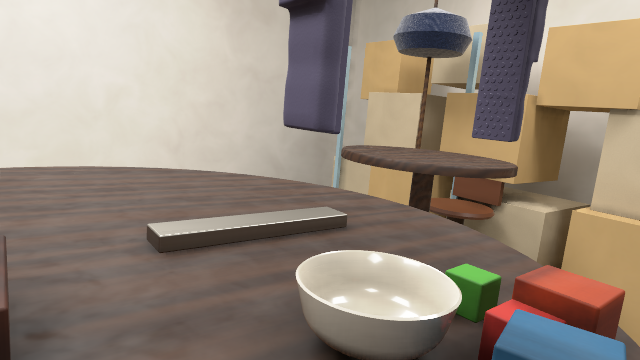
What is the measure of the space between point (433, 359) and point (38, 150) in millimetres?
3444

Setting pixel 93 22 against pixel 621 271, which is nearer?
pixel 621 271

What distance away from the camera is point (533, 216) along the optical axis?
7.147ft

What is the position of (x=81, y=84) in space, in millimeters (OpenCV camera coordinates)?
(-1779, -712, 3045)

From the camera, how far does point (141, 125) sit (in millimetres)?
3352

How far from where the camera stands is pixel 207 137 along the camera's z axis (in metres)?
3.712

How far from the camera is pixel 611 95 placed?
191.8 cm

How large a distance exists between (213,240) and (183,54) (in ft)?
11.133

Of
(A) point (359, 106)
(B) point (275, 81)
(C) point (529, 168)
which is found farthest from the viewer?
(A) point (359, 106)

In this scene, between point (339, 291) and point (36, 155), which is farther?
point (36, 155)

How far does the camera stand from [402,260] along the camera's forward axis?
30.3cm

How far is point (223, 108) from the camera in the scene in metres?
3.754

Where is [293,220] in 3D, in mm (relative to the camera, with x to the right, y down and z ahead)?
(-31, 48, 483)

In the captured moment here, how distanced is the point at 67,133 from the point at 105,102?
1.170 feet

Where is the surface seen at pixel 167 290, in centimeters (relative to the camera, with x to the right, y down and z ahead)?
(-11.9, 8.6, 31.9)

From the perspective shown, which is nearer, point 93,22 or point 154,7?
point 93,22

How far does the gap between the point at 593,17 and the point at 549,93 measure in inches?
39.92

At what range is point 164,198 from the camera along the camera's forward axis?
0.608m

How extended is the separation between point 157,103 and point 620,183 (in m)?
3.204

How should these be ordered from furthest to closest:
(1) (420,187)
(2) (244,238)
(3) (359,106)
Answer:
(3) (359,106) > (1) (420,187) > (2) (244,238)

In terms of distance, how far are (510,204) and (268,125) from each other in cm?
248.5

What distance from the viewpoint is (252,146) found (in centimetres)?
400.7

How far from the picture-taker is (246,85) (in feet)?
12.632
